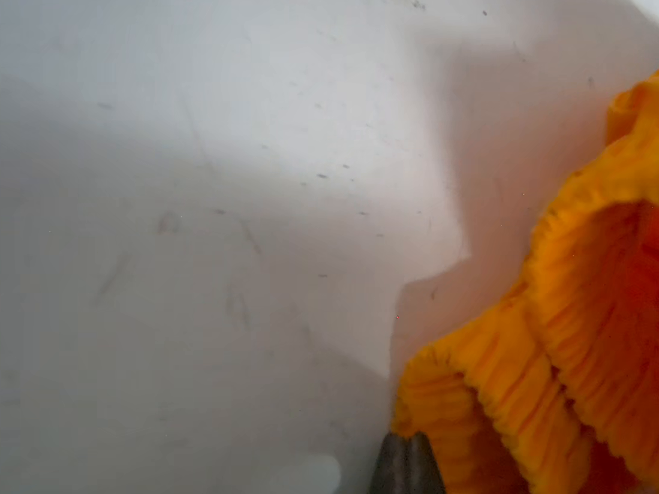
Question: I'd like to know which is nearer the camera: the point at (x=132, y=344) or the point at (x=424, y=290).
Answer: point at (x=132, y=344)

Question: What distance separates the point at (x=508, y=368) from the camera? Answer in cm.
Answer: 8.5

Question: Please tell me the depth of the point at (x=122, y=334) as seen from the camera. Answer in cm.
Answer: 7.4

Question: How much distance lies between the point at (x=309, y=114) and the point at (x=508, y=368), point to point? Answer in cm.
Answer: 6.7

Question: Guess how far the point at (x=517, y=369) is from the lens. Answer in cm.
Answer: 8.5

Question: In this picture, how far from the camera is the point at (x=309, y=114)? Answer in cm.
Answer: 8.7

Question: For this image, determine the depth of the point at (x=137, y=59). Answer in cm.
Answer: 7.3

